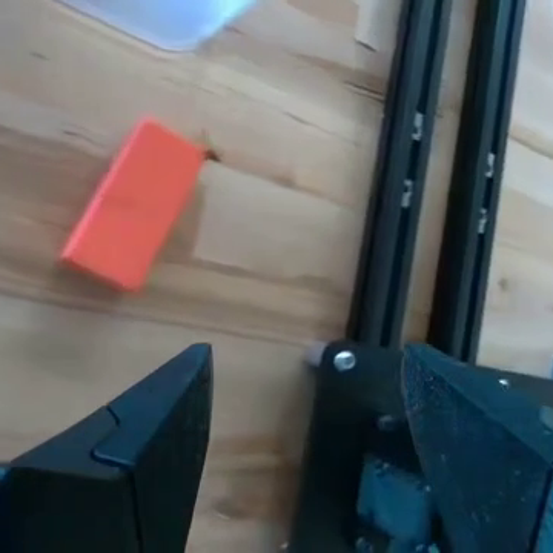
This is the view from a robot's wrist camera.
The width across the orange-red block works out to 29 mm.
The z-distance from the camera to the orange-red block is 186 mm.
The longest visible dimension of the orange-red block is 61 mm.
